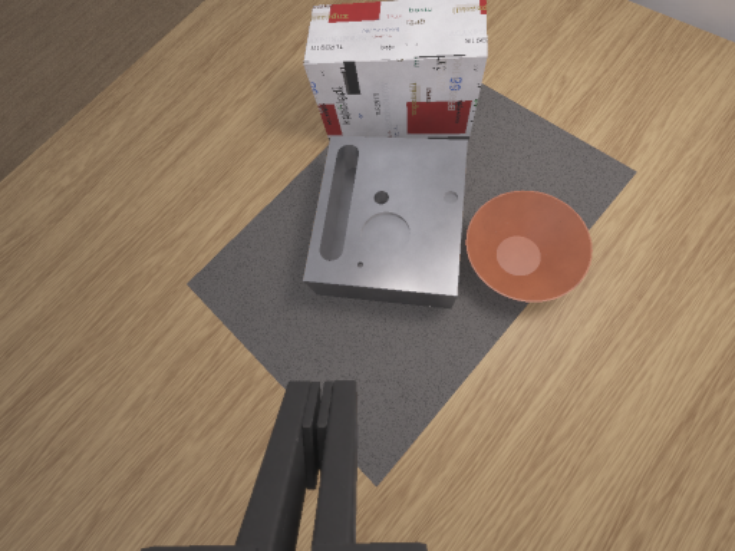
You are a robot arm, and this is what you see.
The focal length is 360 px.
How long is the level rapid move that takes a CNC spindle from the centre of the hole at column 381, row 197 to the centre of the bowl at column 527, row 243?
167 mm.

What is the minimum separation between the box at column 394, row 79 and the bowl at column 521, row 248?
106 mm.

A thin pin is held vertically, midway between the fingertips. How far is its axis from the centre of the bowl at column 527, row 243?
221 mm.

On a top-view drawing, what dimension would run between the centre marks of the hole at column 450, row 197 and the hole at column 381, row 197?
77 mm.

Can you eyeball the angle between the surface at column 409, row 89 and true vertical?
0°.

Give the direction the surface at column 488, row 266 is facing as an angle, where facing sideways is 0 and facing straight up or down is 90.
47°.

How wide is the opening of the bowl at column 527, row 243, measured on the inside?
128 mm.

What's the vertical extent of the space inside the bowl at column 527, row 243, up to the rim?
37 mm.

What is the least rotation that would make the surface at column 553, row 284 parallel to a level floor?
44°.

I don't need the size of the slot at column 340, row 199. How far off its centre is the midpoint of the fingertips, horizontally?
219 mm.

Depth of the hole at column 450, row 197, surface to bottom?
5 mm.

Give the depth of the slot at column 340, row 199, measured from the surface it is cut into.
48 mm.

